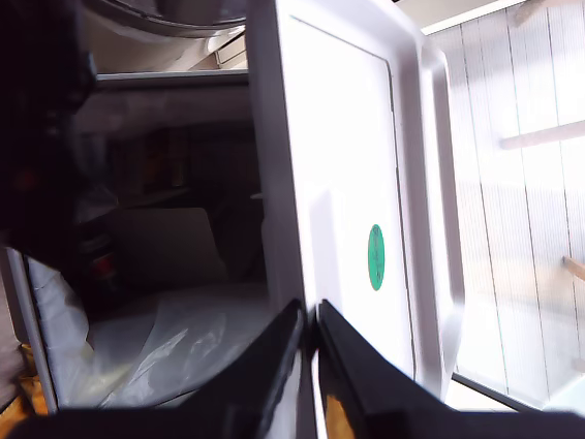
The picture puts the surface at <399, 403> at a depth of 79 millimetres.
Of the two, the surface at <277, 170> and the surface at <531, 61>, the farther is the surface at <531, 61>.
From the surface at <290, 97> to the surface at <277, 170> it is 20 millimetres.
